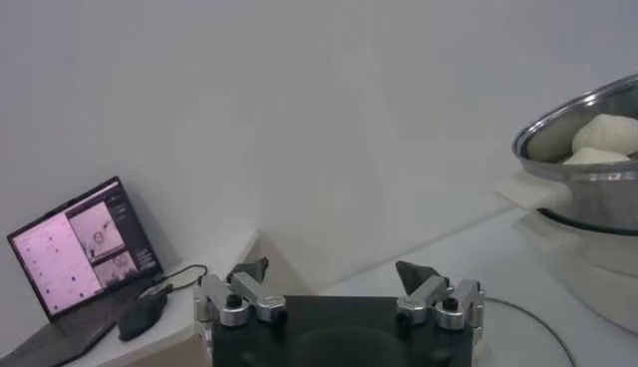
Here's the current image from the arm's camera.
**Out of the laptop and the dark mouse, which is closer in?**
the dark mouse

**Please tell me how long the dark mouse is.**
8.8 cm

